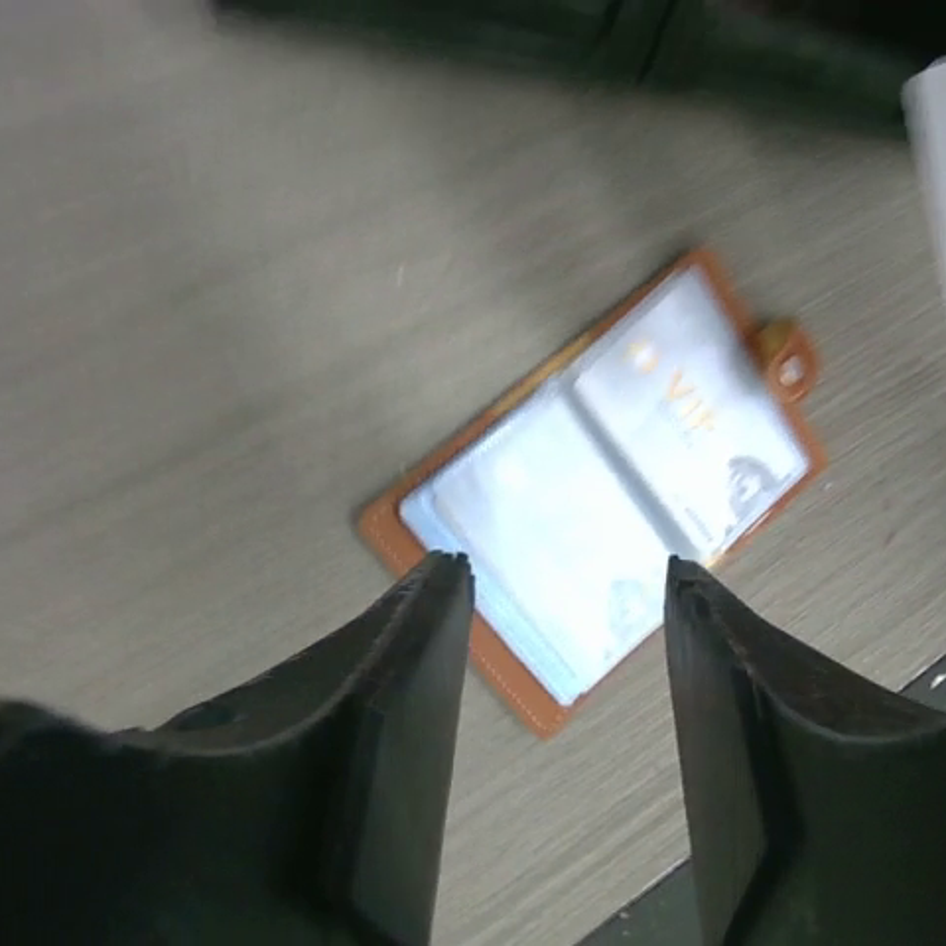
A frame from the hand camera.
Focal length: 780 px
Input: Tell me the gap between the fingertips and the card holder at [779, 349].
[A] 16.1cm
[B] 10.8cm
Output: [A] 16.1cm
